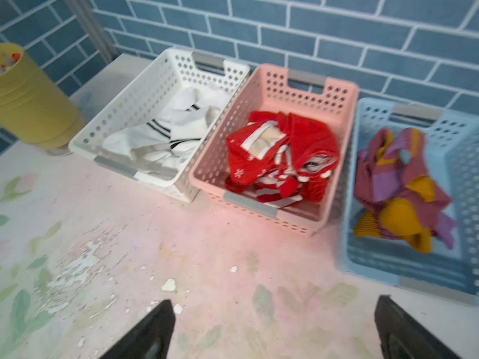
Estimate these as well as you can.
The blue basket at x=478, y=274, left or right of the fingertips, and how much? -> Right 30.6 centimeters.
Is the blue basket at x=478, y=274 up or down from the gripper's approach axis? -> Down.
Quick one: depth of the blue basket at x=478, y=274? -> 30.0 centimeters.
